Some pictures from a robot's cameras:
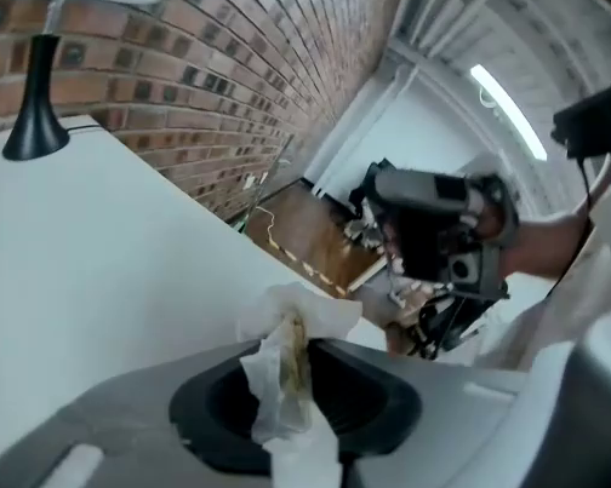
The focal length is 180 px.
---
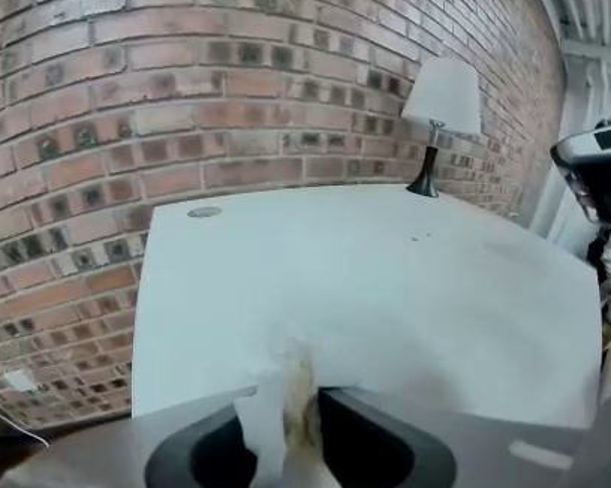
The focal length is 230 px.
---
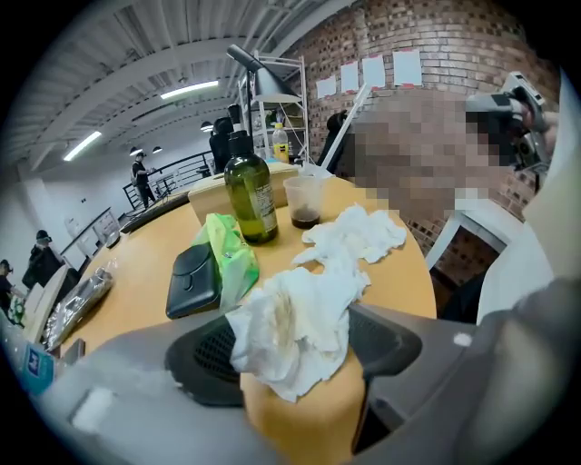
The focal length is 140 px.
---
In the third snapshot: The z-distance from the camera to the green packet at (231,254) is 14.8 centimeters.
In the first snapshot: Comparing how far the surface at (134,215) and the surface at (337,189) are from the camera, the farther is the surface at (337,189).
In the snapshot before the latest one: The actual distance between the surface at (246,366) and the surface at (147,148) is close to 43.2 centimeters.
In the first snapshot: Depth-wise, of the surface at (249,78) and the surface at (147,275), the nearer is the surface at (147,275).
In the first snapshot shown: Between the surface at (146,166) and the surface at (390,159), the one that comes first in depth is the surface at (146,166).
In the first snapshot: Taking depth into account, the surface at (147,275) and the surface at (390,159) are 323.8 centimeters apart.
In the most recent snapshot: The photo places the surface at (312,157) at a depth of 176.9 centimeters.
